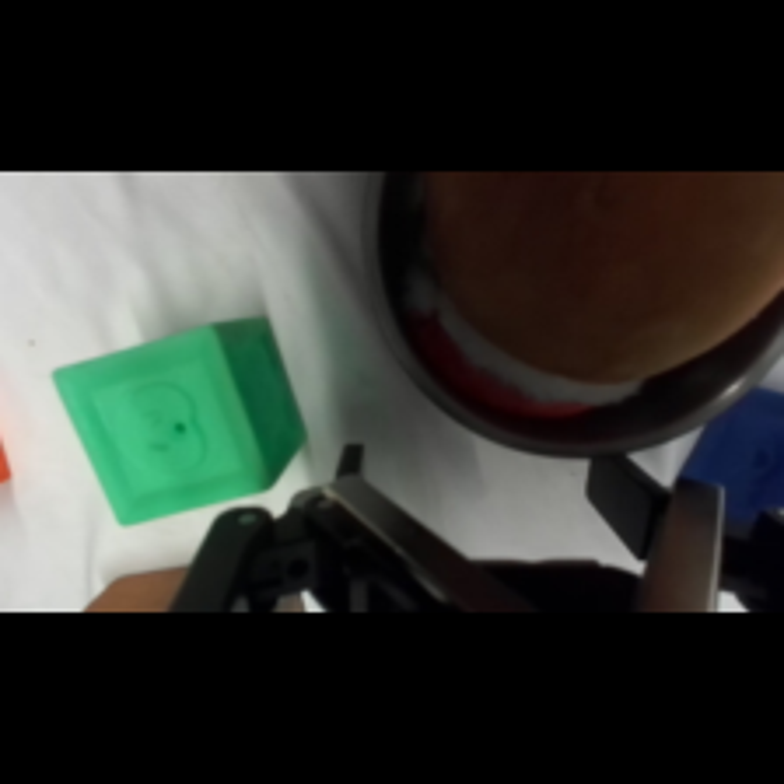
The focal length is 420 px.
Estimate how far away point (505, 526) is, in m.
0.19
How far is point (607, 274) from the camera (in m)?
0.10
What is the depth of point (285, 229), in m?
0.17
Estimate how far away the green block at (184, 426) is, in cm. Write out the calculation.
Actual size ≈ 5.5 cm
Edges: (160, 341), (207, 503)
Size in the image = √((207 - 160)² + (503 - 341)²) = 169 px
Depth = focal length × actual size / size in the image = 420 × 5.5 / 169 = 13.7 cm
